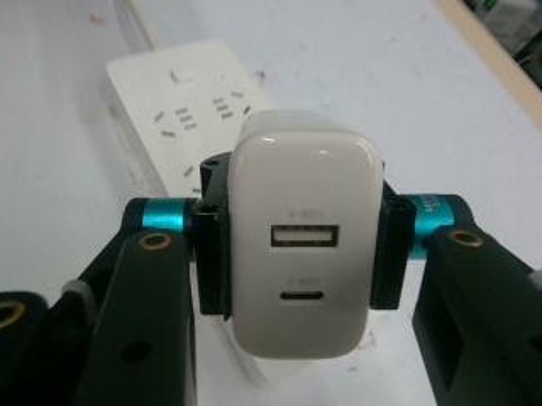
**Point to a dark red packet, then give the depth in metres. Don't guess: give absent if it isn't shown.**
absent

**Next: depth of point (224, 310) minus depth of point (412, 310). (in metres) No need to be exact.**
-0.14 m

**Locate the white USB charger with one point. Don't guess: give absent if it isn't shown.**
(298, 170)

